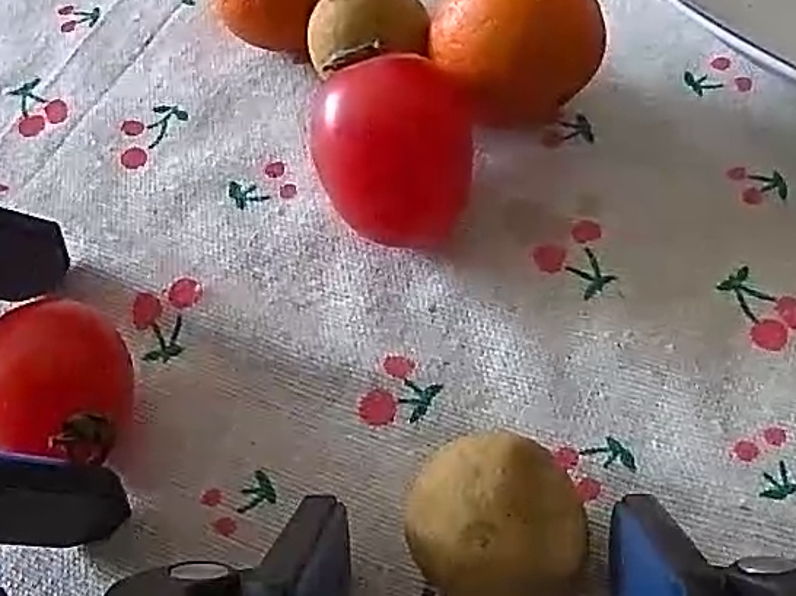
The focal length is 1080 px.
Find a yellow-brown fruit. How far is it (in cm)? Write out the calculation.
Location: (497, 525)
Endpoints: (425, 579), (573, 481)
Apparent size = √((573 − 425)² + (579 − 481)²) = 178 px
Real size ≈ 2.5 cm
Distance from the camera = focal length × real size / apparent size = 1080 × 2.5 / 178 = 15.2 cm
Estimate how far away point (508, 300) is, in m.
0.195
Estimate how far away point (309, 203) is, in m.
0.209
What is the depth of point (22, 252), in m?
0.183
